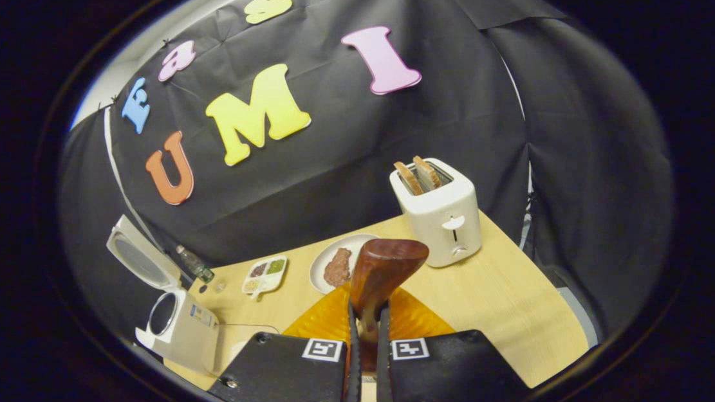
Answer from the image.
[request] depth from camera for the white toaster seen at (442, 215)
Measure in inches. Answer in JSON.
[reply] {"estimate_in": 11.8}
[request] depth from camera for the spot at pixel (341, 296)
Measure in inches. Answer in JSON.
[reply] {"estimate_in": 4.7}
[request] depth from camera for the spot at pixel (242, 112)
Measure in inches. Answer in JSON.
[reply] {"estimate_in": 23.1}
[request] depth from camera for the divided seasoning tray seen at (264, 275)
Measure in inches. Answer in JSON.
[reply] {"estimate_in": 21.4}
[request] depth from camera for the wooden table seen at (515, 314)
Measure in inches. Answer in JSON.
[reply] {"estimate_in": 7.8}
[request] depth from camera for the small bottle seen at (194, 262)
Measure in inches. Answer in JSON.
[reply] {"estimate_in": 19.3}
